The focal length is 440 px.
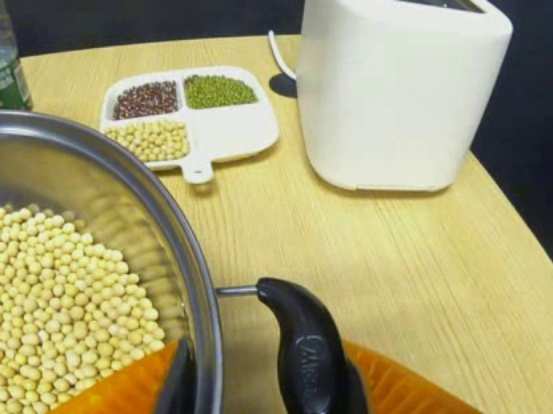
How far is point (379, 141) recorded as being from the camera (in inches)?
11.30

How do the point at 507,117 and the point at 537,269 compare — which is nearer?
the point at 537,269

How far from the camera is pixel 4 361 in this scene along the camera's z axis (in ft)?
0.533

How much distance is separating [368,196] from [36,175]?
0.231 m

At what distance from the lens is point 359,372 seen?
0.381 ft

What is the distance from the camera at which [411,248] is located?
29.0 centimetres

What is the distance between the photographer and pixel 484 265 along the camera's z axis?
280mm

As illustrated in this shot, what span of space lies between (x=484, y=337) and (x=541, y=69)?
65.8 cm

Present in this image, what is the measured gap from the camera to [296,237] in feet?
0.961

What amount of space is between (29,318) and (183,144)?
202mm

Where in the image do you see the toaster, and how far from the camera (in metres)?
[400, 71], 0.247 metres

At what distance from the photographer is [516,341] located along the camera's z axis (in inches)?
9.23

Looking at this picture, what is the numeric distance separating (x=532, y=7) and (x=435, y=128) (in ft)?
1.927

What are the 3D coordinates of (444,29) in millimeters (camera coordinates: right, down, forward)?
(100, -115, 223)

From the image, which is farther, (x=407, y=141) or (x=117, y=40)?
(x=117, y=40)

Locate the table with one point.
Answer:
(460, 297)

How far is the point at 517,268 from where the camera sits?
0.915 ft

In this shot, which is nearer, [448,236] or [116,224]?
[116,224]

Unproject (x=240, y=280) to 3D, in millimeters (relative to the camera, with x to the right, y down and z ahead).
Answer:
(-21, 51, 265)
